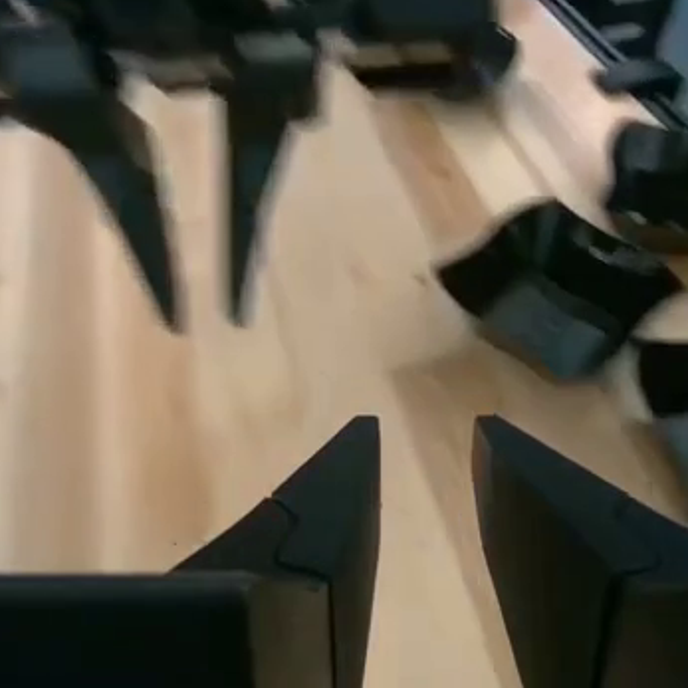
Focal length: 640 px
(1) Estimate the glossy black teardrop plate at [558, 288]'s real width, not how big it looks in the image.
Solution: 8.2 centimeters
